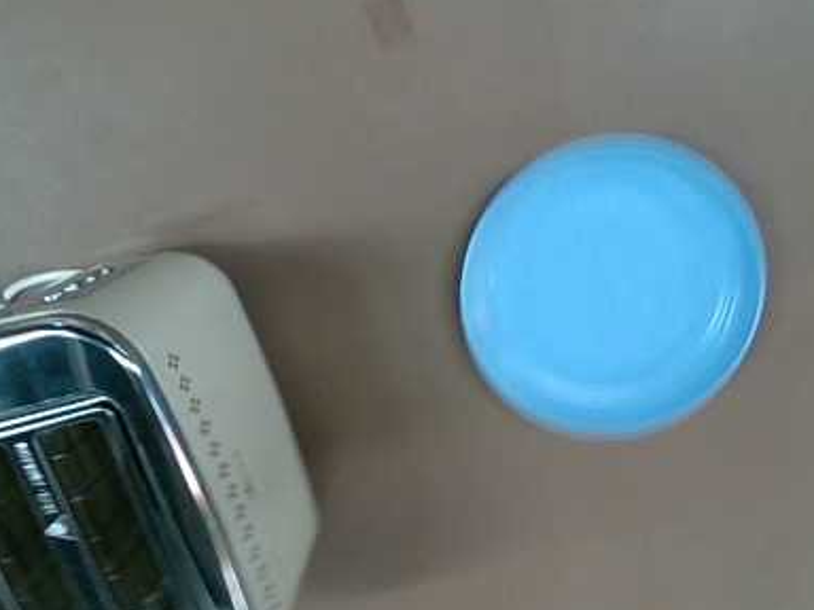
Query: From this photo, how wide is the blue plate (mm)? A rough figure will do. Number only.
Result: 199
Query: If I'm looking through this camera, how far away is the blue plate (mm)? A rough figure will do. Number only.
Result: 549
